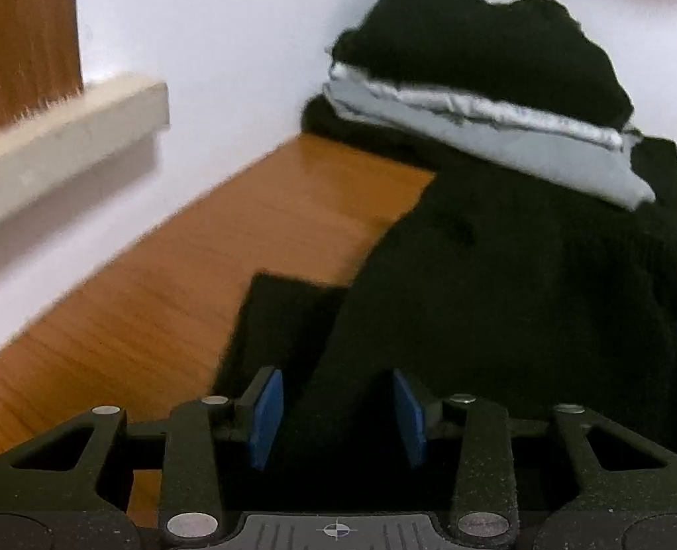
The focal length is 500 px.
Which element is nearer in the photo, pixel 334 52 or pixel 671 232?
pixel 671 232

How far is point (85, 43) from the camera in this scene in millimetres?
227

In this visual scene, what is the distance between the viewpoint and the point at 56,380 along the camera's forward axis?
0.22m

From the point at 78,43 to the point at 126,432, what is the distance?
205mm

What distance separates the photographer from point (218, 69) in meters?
0.34

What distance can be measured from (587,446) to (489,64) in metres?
0.46

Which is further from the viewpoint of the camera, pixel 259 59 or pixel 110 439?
pixel 259 59

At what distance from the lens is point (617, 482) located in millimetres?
68

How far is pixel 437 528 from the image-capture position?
6.3cm

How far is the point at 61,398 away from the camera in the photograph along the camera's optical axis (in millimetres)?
216

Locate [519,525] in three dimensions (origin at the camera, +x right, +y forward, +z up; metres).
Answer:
(0.027, 0.064, -0.037)

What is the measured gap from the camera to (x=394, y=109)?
47.7cm

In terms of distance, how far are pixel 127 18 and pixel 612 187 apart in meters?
0.41

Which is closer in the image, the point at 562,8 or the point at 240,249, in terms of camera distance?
the point at 240,249

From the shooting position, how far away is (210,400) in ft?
0.37

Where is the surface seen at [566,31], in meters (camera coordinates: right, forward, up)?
(0.248, 0.458, 0.263)

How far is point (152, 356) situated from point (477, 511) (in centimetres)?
21.7

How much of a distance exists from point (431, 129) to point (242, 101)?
0.18 m

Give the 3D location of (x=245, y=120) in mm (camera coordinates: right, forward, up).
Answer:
(-77, 399, 128)

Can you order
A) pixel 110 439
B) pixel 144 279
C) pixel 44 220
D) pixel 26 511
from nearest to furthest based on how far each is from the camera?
pixel 26 511 → pixel 110 439 → pixel 44 220 → pixel 144 279

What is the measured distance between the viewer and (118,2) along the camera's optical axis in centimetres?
23.7

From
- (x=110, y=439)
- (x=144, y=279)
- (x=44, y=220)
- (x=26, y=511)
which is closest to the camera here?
(x=26, y=511)

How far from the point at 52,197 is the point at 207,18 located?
0.17 meters
